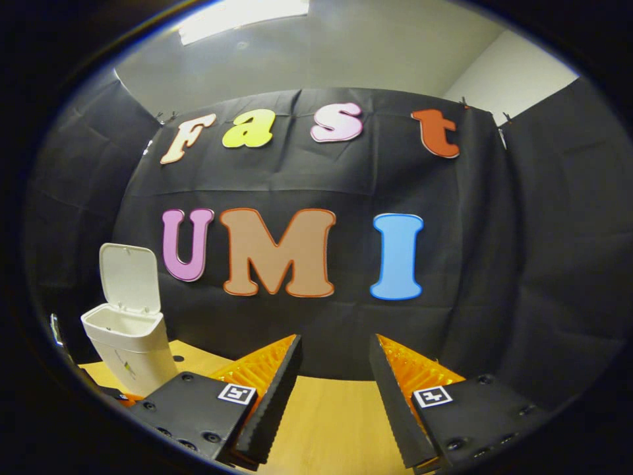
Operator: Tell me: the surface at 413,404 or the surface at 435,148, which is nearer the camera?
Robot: Should be the surface at 413,404.
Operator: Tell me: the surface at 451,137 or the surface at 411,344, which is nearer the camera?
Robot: Should be the surface at 411,344.
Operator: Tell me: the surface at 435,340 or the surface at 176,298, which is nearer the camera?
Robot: Should be the surface at 435,340.
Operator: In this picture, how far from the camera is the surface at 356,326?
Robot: Estimated at 20.4 in.
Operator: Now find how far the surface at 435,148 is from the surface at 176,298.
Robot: It's about 40.3 in.
